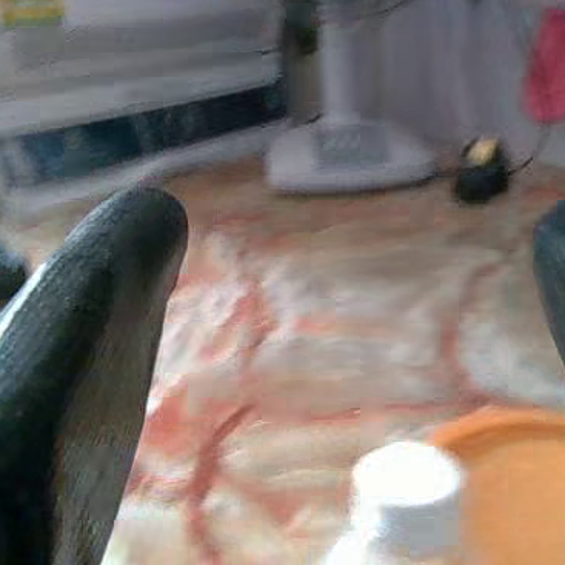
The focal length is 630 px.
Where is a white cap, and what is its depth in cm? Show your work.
Location: (408, 484)
Opposite edges: (353, 497), (461, 502)
Span in the image = √((461 - 353)² + (502 - 497)²) = 108 px
Real span ≈ 3.2 cm
Depth = focal length × real span / span in the image = 630 × 3.2 / 108 = 18.7 cm
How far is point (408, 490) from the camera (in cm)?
18.8
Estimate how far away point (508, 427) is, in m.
0.318
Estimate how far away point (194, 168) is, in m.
1.095
